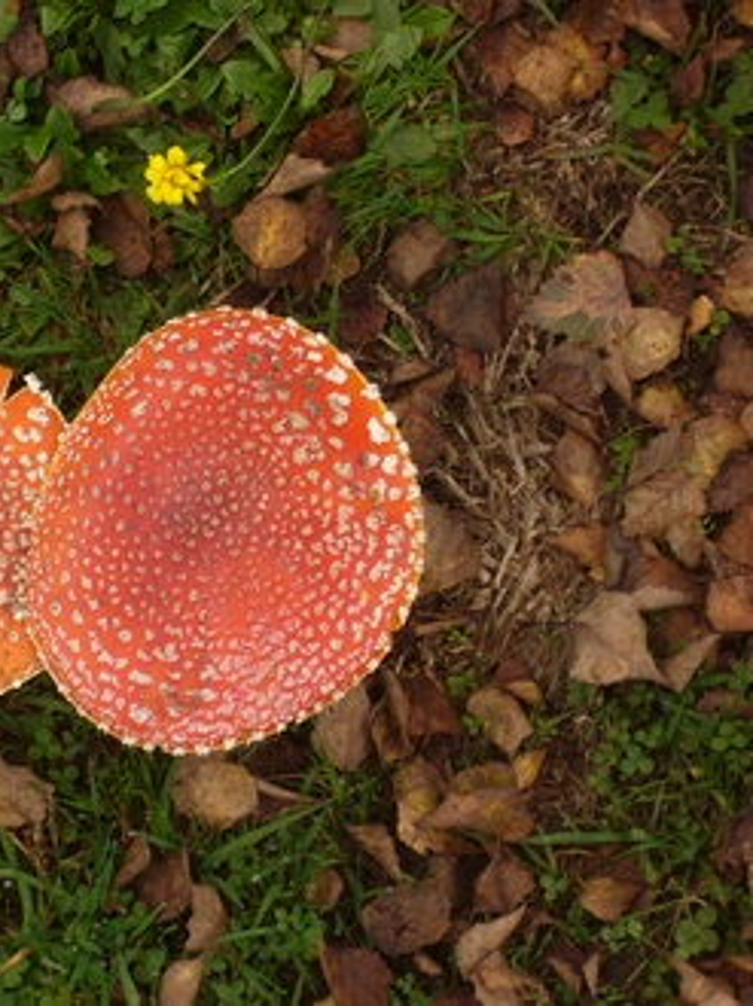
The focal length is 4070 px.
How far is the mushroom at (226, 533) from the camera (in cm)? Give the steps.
Edge pixels: (223, 308), (223, 752)
Real size ≈ 16.6 cm
Size in pixels = 752 − 308 = 444 px
Depth = focal length × real size / size in pixels = 4070 × 16.6 / 444 = 152.2 cm
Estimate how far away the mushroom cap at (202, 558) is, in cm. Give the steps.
Edge pixels: (218, 307), (218, 753)
Real size ≈ 16.6 cm
Size in pixels = 753 − 307 = 446 px
Depth = focal length × real size / size in pixels = 4070 × 16.6 / 446 = 151.5 cm
